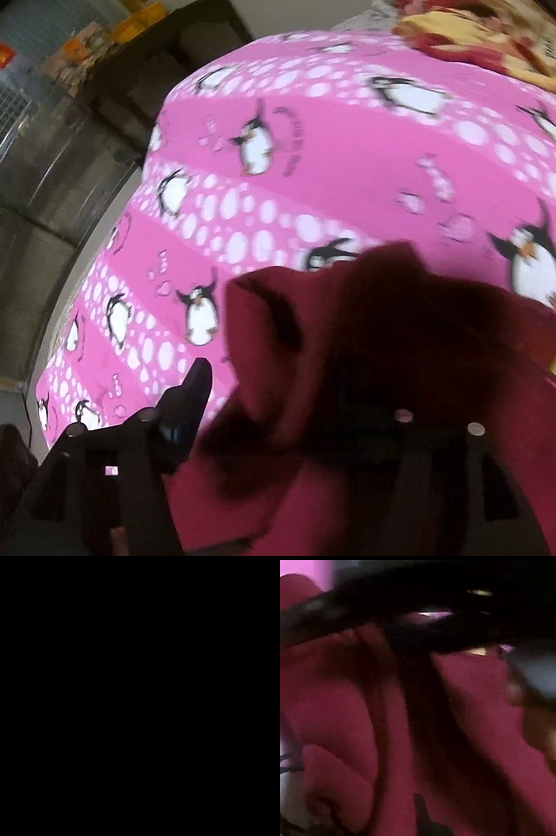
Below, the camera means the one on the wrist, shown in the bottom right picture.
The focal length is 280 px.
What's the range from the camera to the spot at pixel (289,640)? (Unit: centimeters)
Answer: 11.2 centimeters
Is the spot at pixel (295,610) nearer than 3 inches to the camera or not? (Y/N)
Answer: N
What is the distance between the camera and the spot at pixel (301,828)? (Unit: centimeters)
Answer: 12.5 centimeters
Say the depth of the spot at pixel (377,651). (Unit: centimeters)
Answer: 13.4 centimeters
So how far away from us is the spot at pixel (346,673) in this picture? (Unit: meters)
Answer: 0.128 meters
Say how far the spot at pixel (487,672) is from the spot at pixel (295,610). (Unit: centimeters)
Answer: 20.5 centimeters
